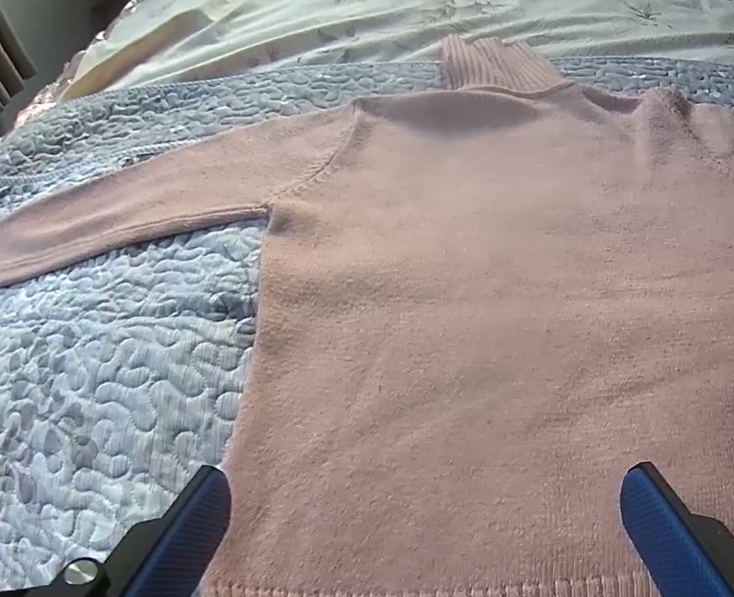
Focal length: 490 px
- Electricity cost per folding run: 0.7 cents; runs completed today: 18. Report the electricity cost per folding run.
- 0.7 cents
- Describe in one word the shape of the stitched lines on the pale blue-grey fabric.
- Wavy
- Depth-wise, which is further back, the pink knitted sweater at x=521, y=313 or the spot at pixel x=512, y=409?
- the pink knitted sweater at x=521, y=313
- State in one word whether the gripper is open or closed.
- Open
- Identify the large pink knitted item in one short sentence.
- It is a sweater.
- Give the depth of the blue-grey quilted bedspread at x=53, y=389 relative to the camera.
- 32.0 cm
